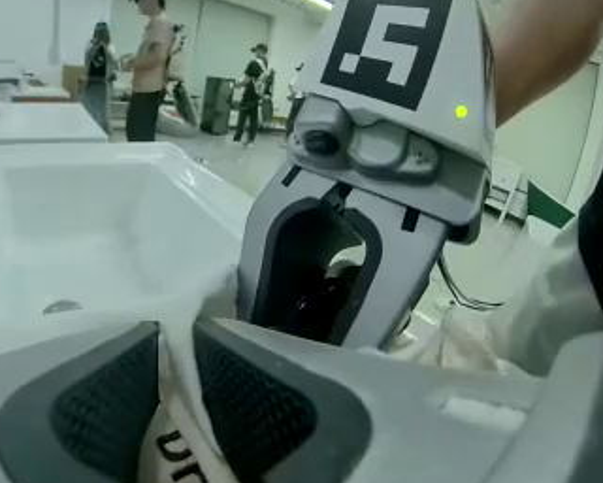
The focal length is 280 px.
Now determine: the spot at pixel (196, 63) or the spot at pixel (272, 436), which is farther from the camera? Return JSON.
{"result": "spot at pixel (196, 63)"}
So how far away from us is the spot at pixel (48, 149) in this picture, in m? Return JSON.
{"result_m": 0.340}
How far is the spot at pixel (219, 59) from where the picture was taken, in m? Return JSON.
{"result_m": 4.295}
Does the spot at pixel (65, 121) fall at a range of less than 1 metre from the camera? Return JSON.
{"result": true}
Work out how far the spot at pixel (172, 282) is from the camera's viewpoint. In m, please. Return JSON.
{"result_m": 0.396}
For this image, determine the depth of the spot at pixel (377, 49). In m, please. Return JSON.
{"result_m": 0.114}
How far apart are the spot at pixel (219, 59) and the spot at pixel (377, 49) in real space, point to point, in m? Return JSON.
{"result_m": 5.392}
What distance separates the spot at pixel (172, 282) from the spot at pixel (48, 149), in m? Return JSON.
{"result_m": 0.329}
